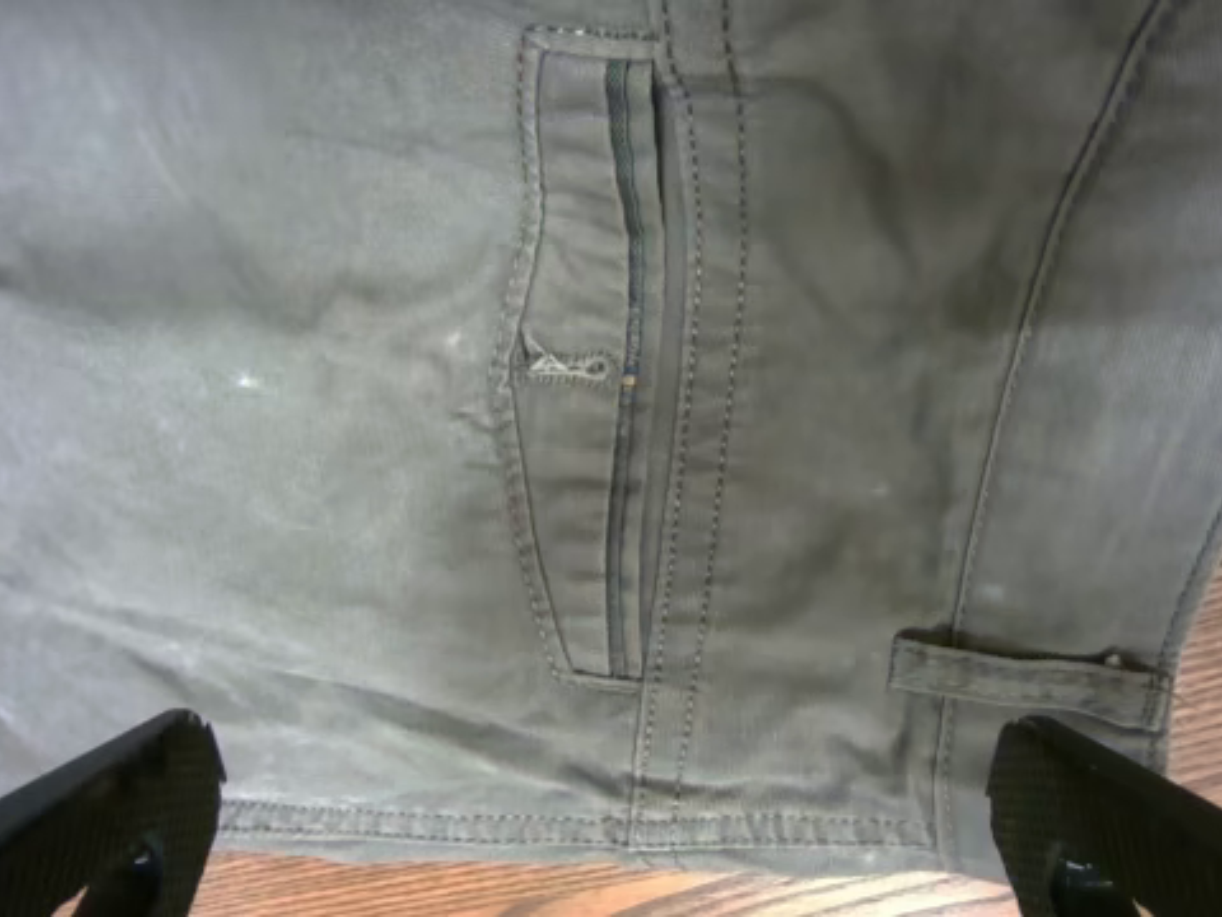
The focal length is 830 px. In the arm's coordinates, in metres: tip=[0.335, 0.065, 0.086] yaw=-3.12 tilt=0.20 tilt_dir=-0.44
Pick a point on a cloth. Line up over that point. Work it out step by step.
Cloth: at (568, 398)
Where the gripper would land: (682, 478)
Offset right in the image ≈ -0.025 m
Offset up in the image ≈ 0.017 m
Image right, in the arm's axes = (cos(yaw), sin(yaw)) = (cos(-3.12), sin(-3.12)) = (-1.000, -0.022)
Image up, in the arm's axes = (-sin(yaw), cos(yaw)) = (0.022, -1.000)
Move = offset right · image right + offset up · image up = -0.025 · (-1.000, -0.022) + 0.017 · (0.022, -1.000) = (0.025, -0.016) m
New position = tip + move = (0.335, 0.065) + (0.025, -0.016) = (0.360, 0.049) m
Distance to move = √(0.025² + (-0.016)²) = 0.030 m
Lined up already (within 0.02 m)? 0.030 ≥ 0.02, so no
